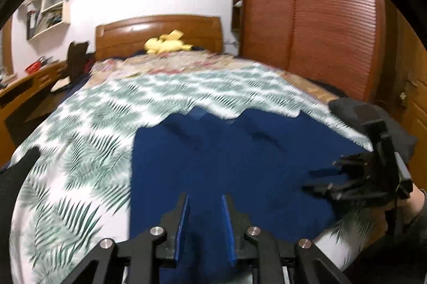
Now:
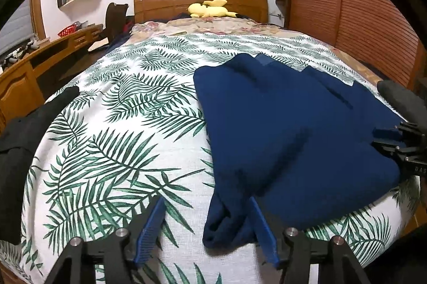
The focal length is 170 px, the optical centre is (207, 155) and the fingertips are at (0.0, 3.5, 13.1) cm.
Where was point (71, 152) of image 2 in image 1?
[40, 219]
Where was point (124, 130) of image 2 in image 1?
[77, 200]
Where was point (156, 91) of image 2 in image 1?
[102, 155]
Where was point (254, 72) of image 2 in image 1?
[186, 130]
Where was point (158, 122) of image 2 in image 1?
[103, 192]
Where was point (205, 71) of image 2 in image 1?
[143, 133]
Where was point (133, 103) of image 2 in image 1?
[83, 169]
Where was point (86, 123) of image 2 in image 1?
[48, 188]
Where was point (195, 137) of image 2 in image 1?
[128, 209]
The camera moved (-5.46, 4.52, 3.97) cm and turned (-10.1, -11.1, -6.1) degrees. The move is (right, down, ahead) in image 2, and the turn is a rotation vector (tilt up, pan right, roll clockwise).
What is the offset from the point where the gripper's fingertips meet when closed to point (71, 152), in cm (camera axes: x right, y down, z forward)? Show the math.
In image 1: (40, 219)
Lens distortion: too large to triangulate
Estimated depth ≈ 17.6 cm
Right of the camera ≈ -18.4 cm
Down from the camera ≈ -0.4 cm
Offset = (right, down, depth) − fingertips = (-18.4, -0.4, 17.6) − (0.0, 3.5, 13.1) = (-18.4, -3.9, 4.5) cm
Between the fingers? no
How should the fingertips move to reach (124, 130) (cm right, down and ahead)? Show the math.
In image 1: (77, 200)
Lens distortion: too large to triangulate
Estimated depth ≈ 20.7 cm
Right of the camera ≈ -11.2 cm
Down from the camera ≈ -3.4 cm
Offset = (right, down, depth) − fingertips = (-11.2, -3.4, 20.7) − (0.0, 3.5, 13.1) = (-11.2, -6.9, 7.6) cm
Between the fingers? no
